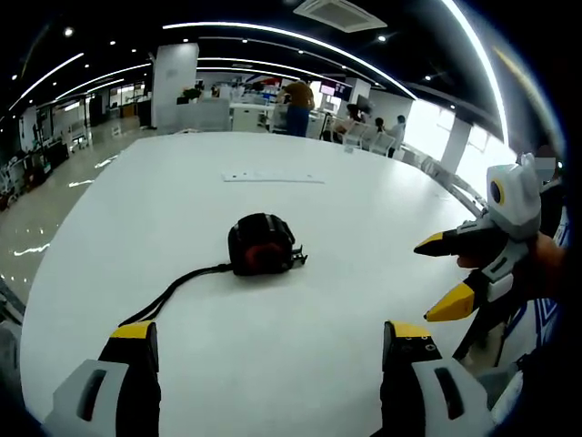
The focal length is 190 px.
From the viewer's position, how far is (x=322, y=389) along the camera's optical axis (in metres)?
0.16

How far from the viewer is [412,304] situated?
273 mm

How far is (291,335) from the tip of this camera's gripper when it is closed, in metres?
0.12

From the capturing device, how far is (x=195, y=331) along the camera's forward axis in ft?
0.64

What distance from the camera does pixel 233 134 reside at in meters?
0.90

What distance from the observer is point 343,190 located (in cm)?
57.1

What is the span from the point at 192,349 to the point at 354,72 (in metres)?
7.16

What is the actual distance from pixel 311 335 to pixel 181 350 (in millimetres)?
162

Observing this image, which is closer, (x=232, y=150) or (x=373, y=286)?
(x=373, y=286)

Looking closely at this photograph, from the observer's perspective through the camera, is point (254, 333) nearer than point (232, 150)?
Yes

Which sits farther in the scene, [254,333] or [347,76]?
[347,76]

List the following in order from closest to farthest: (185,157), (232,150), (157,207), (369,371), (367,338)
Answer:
(369,371) < (367,338) < (157,207) < (185,157) < (232,150)

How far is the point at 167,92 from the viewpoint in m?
3.40

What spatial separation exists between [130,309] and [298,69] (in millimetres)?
7311

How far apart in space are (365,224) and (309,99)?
288.8 centimetres

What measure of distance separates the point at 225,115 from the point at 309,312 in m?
1.13

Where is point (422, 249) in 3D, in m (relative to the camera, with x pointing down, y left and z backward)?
(0.021, -0.155, -0.167)

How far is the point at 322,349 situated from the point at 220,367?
12.5 cm

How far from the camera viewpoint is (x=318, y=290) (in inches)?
10.83

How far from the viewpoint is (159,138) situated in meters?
0.74

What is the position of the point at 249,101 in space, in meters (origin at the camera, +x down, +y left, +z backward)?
(-3.475, 0.805, -4.374)

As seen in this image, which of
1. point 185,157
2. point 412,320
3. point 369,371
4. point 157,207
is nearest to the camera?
point 369,371

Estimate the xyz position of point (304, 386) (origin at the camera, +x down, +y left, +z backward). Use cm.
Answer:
(17.7, -2.8, -16.6)

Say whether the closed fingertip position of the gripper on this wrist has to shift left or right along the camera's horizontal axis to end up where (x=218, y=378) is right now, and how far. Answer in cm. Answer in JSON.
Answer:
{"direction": "left", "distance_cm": 7.0}

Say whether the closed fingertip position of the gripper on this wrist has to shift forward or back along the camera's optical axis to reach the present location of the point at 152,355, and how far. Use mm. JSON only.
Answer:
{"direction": "back", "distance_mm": 52}

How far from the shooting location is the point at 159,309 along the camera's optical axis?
20.2 centimetres

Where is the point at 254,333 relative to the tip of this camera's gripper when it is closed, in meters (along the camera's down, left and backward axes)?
(0.067, 0.034, -0.095)
